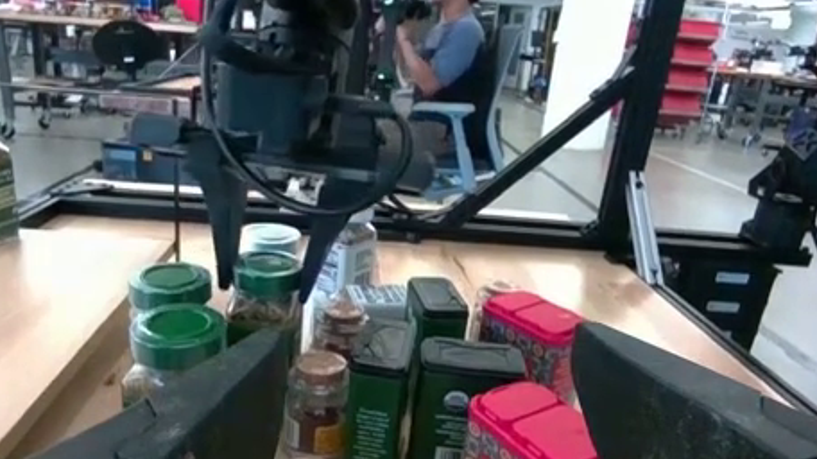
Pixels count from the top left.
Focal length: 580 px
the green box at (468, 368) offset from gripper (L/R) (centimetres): right: 4.2
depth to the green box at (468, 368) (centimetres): 31.3
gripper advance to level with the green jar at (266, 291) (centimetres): 22.2
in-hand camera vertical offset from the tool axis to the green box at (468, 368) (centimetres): down: 11.1
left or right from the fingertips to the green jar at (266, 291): left
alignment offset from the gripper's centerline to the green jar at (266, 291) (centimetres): left: 7.4, down: 8.7
